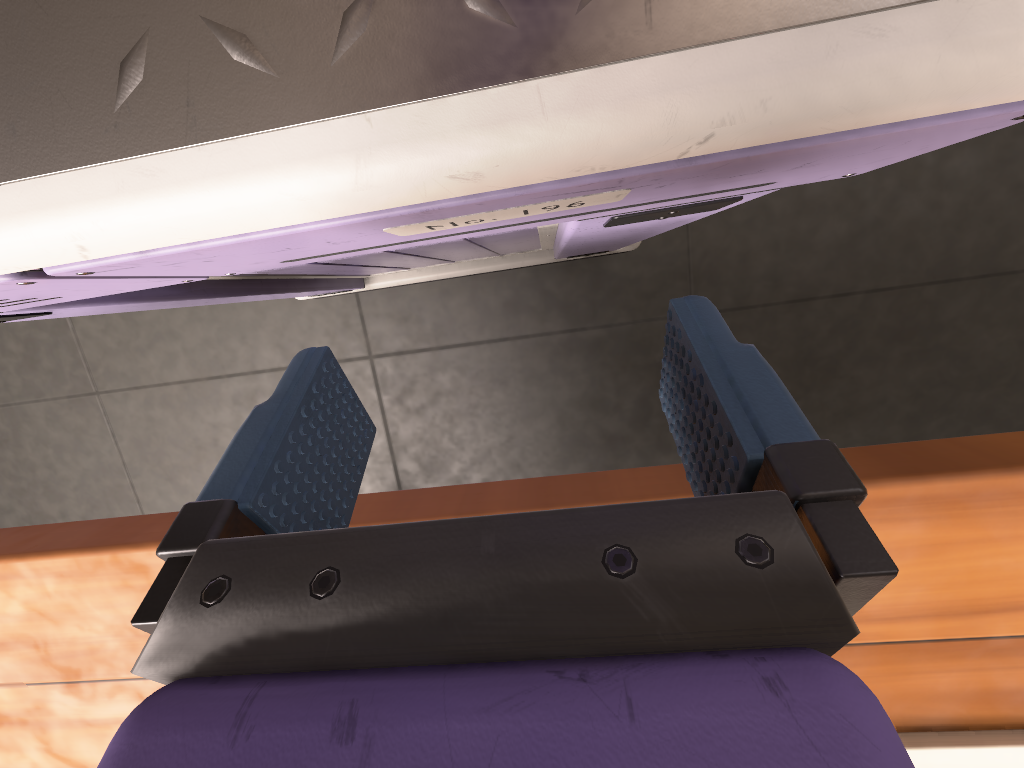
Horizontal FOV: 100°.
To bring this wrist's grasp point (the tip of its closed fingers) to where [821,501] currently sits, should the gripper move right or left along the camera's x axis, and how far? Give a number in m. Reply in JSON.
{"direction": "right", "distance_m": 0.051}

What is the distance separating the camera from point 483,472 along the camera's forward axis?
116.2cm

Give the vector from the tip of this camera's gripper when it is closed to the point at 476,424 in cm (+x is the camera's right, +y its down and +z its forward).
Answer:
(-9.1, 11.0, 99.9)

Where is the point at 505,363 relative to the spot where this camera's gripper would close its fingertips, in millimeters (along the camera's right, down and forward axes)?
(-14, -48, 953)

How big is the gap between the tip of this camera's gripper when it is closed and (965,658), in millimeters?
353

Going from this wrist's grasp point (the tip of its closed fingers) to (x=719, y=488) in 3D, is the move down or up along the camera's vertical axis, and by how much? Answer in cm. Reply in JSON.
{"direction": "down", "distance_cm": 2.6}

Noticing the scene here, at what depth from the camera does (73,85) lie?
10.4 cm

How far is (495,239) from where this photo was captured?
0.516 metres

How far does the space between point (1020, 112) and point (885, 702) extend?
335 millimetres

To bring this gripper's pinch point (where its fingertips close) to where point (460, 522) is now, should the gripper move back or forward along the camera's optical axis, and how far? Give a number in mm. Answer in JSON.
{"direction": "back", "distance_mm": 64}

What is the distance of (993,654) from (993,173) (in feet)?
3.739

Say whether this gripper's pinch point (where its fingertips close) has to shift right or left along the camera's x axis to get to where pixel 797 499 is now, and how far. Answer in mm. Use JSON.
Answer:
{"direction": "right", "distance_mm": 48}

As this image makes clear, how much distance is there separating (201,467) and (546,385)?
101.1 centimetres

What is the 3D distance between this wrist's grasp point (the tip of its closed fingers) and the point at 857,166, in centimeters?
16.2

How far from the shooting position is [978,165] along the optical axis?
0.902 metres

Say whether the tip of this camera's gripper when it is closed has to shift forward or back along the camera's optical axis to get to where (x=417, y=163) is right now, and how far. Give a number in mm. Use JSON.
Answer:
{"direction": "back", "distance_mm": 26}

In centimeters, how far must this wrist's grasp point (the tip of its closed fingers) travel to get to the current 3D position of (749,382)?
6.7

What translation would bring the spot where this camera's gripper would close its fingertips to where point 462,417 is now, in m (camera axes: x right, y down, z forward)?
(-0.127, 0.092, 0.997)

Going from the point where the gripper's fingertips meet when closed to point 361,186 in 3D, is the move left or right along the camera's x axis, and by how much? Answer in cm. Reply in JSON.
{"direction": "left", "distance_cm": 3.5}

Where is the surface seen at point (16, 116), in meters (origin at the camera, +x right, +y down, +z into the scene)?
(-0.123, -0.066, 0.107)
